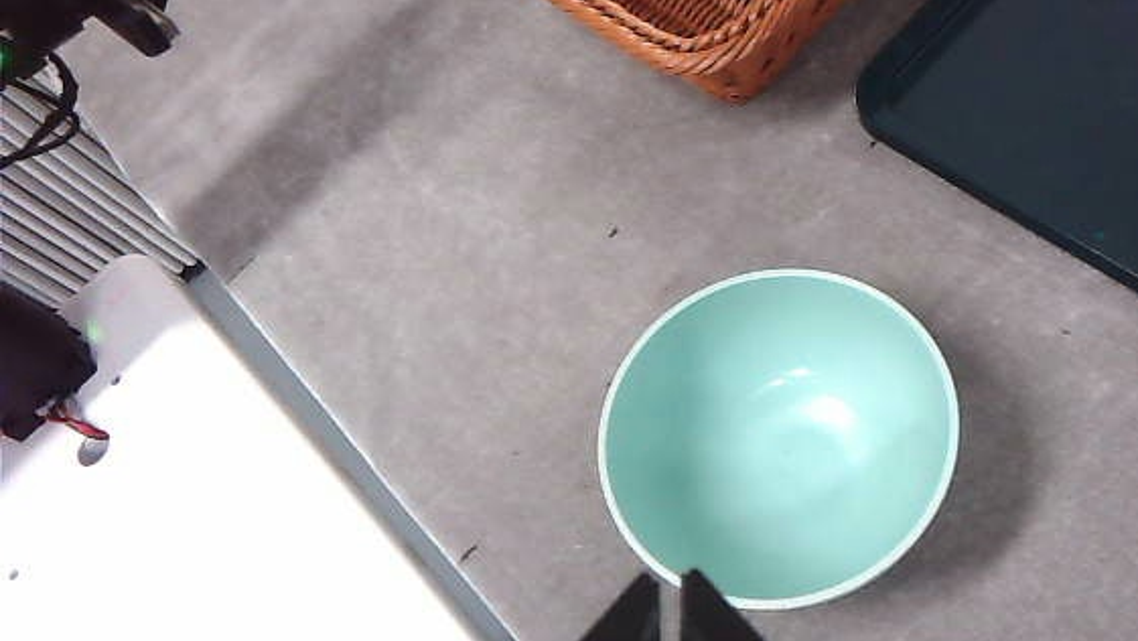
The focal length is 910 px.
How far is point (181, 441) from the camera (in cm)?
44.9
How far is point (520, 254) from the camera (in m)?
0.434
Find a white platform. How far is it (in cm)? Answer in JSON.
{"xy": [205, 591], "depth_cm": 40.9}
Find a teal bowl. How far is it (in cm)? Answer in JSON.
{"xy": [781, 431], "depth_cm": 35.8}
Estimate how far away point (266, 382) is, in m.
0.453
